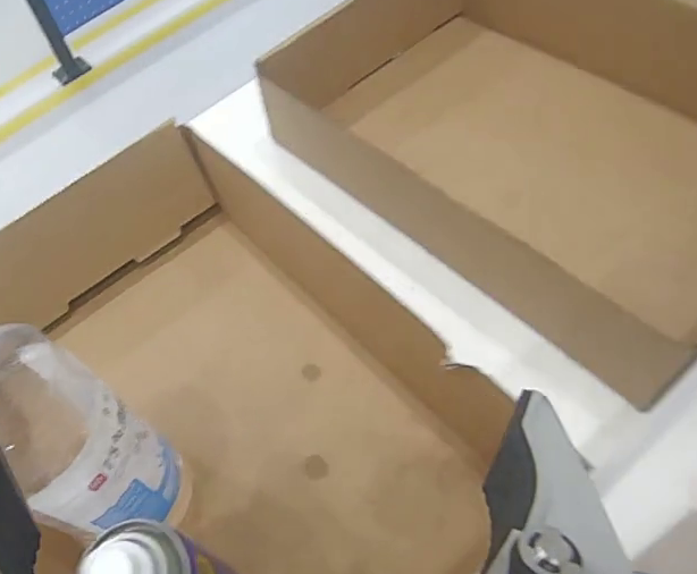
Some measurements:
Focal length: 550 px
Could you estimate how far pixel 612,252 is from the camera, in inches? Roughly 14.1 in from the viewpoint.
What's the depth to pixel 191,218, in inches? Maybe 15.0 in.
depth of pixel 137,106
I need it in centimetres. I'd estimate 191.7 cm.
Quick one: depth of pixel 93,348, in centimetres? 33.8 cm from the camera.
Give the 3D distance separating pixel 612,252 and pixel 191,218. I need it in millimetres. Straight line: 266 mm.
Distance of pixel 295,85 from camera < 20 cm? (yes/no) no
